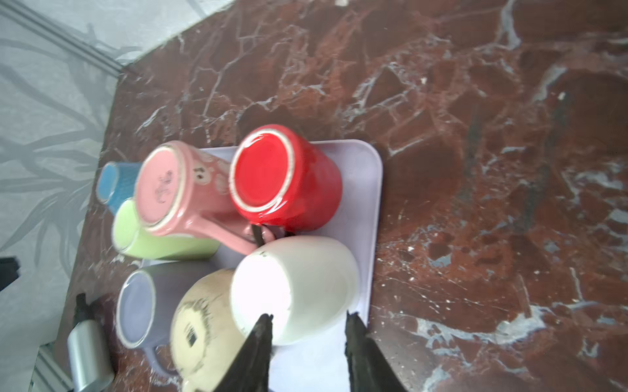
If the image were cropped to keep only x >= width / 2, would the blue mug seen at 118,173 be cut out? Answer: yes
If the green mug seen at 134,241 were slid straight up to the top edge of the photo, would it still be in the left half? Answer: yes
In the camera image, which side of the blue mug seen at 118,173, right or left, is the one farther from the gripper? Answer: left
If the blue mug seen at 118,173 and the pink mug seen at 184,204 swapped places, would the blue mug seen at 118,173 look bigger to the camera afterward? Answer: yes
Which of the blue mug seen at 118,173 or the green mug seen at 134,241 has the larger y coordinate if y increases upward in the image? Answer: the blue mug
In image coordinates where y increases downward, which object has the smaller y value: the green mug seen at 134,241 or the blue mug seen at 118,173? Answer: the blue mug
